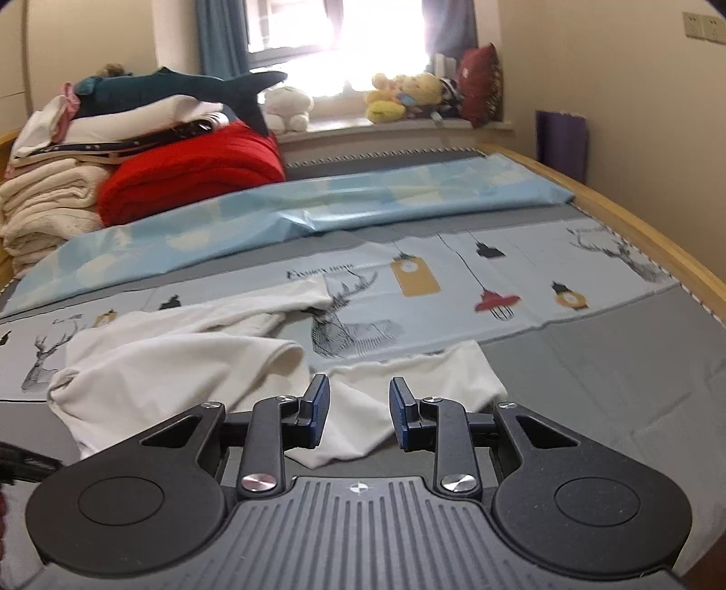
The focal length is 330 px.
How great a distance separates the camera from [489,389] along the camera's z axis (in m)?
0.33

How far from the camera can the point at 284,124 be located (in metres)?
1.27

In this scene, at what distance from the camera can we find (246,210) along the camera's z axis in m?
0.83

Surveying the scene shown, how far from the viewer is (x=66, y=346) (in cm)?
49.4

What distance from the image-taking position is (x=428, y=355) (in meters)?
0.40

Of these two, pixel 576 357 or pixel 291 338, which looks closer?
pixel 576 357

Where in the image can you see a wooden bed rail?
[657, 245]

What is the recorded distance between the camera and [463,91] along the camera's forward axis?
1265 mm

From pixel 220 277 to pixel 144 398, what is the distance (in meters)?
0.36

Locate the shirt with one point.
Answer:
(408, 376)

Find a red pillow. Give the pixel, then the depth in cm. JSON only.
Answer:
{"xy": [190, 177], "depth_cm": 79.2}

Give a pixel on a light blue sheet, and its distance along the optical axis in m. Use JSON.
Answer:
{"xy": [317, 209], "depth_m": 0.811}

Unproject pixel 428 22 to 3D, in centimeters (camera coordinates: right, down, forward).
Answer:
(39.3, -157.7, 140.7)

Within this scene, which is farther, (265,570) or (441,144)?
(441,144)

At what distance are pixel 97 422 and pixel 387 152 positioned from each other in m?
1.36

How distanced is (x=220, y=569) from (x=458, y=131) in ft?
5.11

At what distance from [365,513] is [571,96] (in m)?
1.58

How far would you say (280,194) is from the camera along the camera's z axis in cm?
84.3

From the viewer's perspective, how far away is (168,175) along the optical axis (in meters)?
0.77

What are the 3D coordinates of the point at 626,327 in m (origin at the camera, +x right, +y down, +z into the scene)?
(0.401, 0.037, 0.395)
